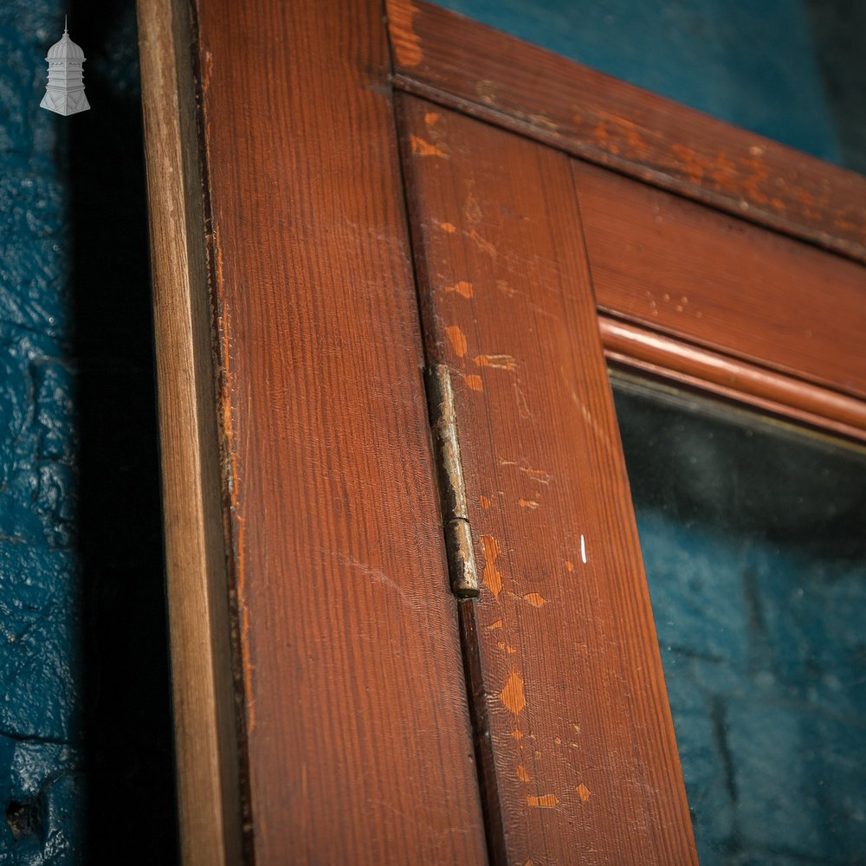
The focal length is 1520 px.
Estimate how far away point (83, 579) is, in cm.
68.7
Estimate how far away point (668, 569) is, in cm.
76.7
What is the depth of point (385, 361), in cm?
61.8
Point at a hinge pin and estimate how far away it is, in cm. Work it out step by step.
Pixel: (450, 483)
Edge pixels: (436, 364), (466, 597)
Size in the image = √((466 − 436)² + (597 − 364)²) = 235 px
Real size ≈ 9.3 cm
Depth = focal length × real size / size in the image = 1520 × 9.3 / 235 = 60.2 cm
